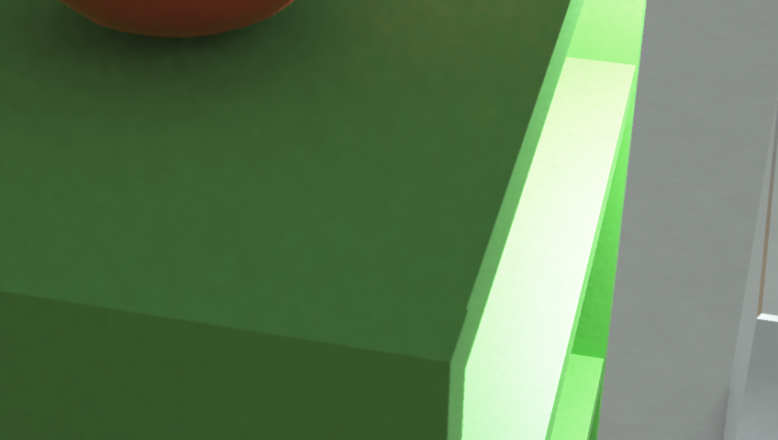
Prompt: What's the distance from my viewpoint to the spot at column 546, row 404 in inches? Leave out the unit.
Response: 19.2

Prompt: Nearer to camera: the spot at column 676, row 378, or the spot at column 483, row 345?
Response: spot at column 483, row 345

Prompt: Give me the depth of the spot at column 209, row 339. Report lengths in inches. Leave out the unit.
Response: 10.5

